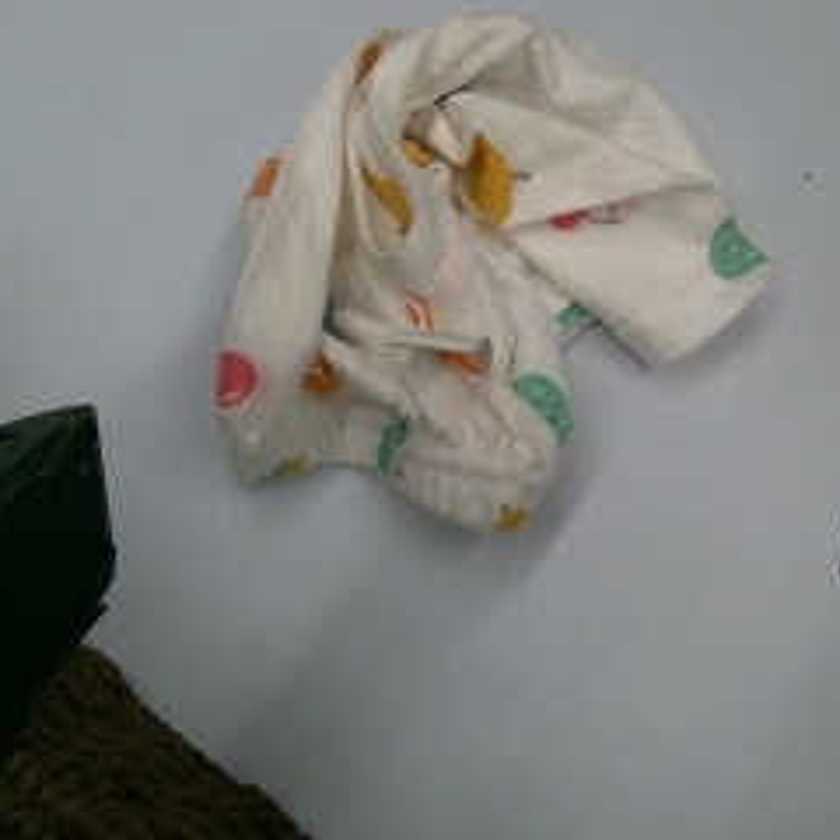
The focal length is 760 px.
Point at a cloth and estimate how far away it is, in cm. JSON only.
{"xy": [484, 208], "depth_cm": 21.8}
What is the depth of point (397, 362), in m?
0.193
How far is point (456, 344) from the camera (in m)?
0.186
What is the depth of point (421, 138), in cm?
21.6
